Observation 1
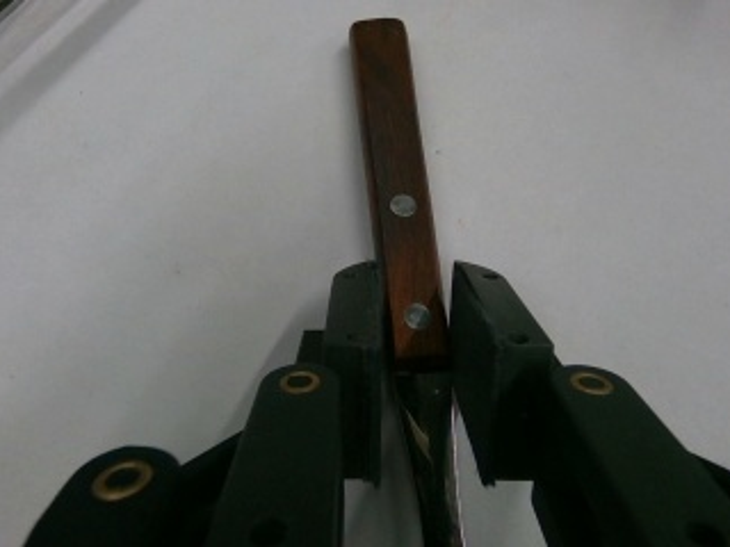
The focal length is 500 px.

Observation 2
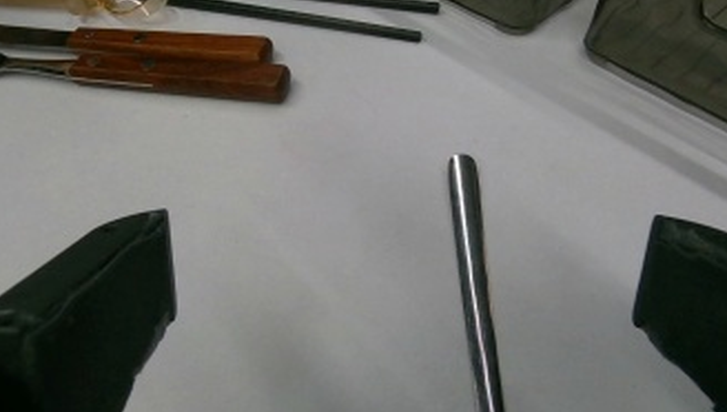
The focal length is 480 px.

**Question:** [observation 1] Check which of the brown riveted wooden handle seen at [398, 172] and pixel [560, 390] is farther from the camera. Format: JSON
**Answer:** {"answer": "brown riveted wooden handle seen at [398, 172]"}

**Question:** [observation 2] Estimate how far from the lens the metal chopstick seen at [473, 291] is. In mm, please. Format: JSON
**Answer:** {"answer_mm": 142}

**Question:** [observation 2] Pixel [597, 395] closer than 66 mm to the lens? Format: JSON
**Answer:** {"answer": false}

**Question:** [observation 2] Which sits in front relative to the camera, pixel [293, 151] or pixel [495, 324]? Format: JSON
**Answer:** {"answer": "pixel [495, 324]"}

